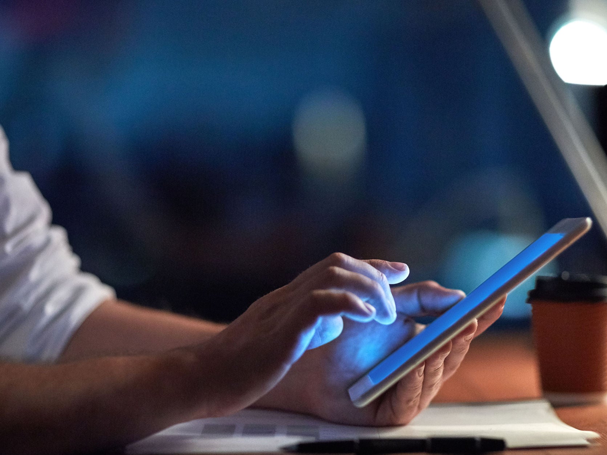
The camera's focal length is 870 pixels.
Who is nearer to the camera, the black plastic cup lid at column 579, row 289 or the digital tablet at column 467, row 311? the digital tablet
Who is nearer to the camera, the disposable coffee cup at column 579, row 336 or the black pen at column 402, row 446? the black pen
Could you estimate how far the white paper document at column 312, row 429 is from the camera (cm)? roughly 61.3 cm
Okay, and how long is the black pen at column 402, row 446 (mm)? roughly 139 mm
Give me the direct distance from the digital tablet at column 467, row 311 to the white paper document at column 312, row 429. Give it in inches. roughly 6.1 in
